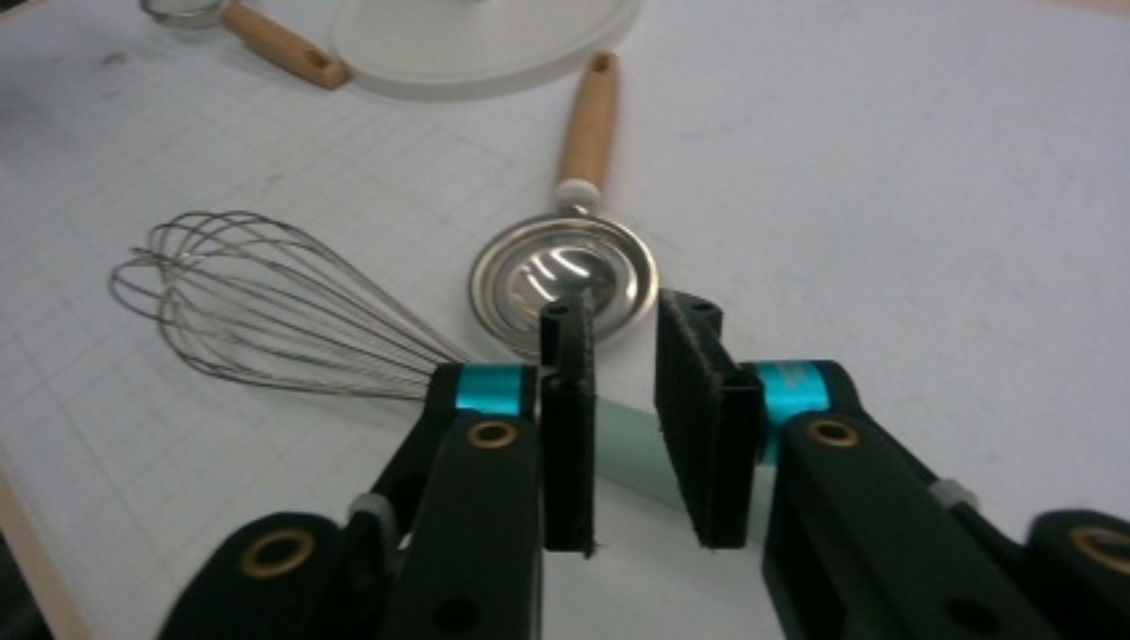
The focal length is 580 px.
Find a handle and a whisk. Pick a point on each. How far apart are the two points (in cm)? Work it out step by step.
Handle: at (587, 153), depth ≈ 25.9 cm
Whisk: at (275, 318), depth ≈ 25.1 cm
Offset in the image plane ≈ 15.4 cm
Depth offset = 25.9 - 25.1 = 0.8 cm
Total distance = sqrt(offset in the image plane^2 + depth offset^2) = sqrt(15.4^2 + 0.8^2) = 15.4 cm
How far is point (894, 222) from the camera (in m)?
0.239
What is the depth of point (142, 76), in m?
0.402
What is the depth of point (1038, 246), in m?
0.222
